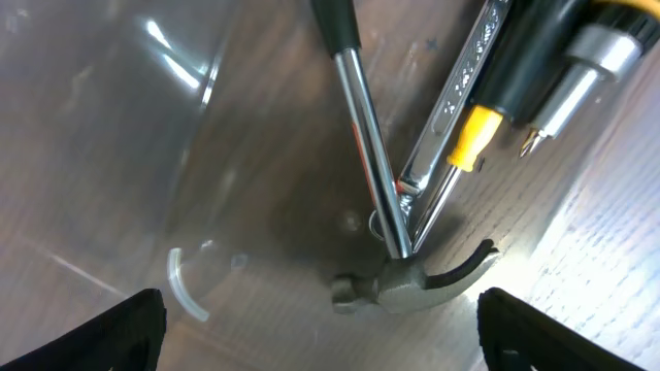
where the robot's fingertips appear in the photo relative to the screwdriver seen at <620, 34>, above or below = Below
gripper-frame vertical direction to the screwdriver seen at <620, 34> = Up
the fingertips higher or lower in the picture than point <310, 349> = Higher
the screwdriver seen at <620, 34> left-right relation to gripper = Right
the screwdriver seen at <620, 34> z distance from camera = 103 mm
